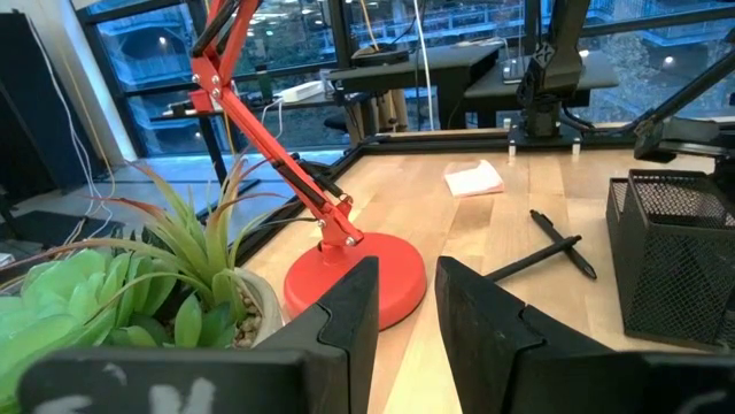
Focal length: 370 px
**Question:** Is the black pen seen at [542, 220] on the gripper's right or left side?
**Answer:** right

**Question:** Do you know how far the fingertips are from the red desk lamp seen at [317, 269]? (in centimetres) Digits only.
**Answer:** 29

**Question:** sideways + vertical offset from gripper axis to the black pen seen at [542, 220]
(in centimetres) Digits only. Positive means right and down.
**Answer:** (20, 11)

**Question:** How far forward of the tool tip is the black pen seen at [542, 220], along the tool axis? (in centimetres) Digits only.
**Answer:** 33

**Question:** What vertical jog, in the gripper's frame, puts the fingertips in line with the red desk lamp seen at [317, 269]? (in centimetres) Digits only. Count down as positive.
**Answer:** 14

